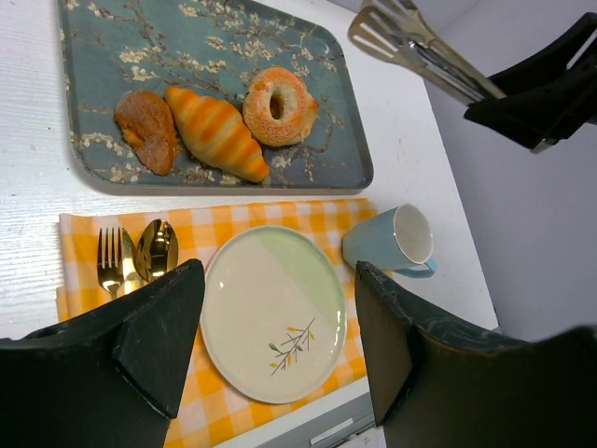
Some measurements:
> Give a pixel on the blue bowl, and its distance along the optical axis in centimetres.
I can't find the blue bowl in this picture.
